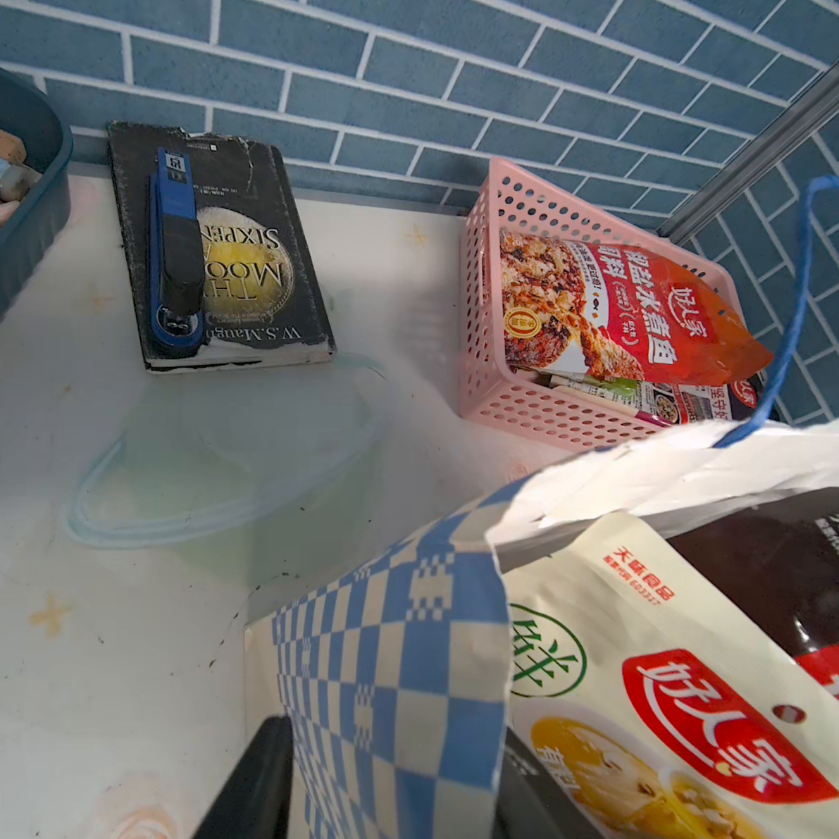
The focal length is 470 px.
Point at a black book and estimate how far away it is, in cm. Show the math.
Location: (268, 324)
Edges: (126, 256), (301, 227)
Size in the image = sqrt((301 - 126)^2 + (256 - 227)^2) = 177 px
Actual size ≈ 14.6 cm
Distance from the camera = focal length * actual size / size in the image = 470 * 14.6 / 177 = 38.8 cm
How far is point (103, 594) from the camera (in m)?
0.293
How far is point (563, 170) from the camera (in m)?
0.572
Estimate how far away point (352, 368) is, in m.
0.420
